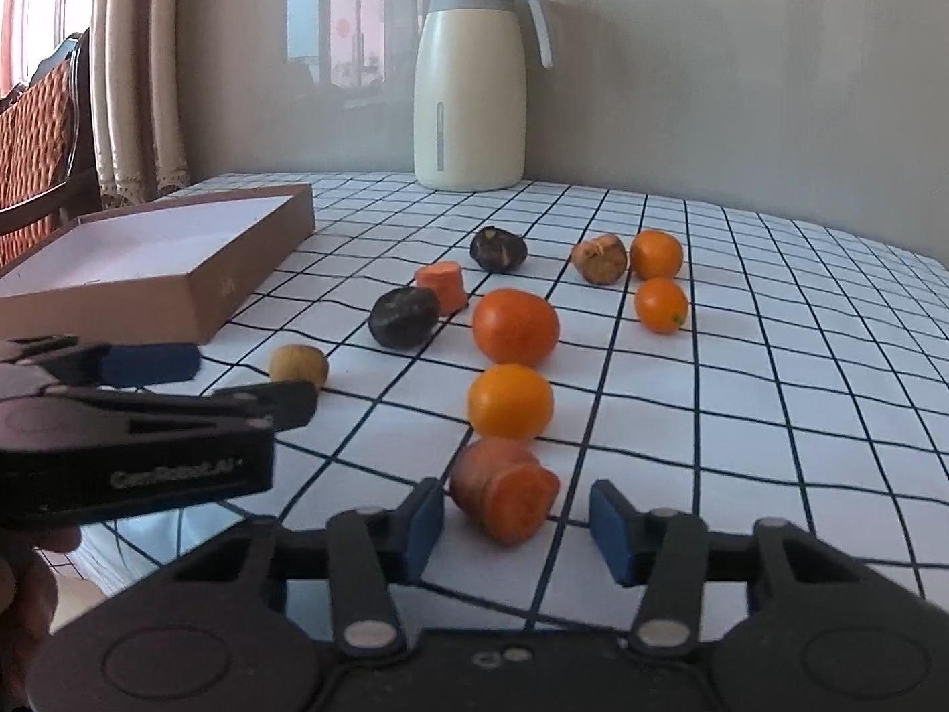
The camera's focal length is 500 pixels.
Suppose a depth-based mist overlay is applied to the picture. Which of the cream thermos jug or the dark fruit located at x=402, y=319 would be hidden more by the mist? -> the cream thermos jug
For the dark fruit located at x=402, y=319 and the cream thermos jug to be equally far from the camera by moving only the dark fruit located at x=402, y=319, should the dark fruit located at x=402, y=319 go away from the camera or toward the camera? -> away from the camera
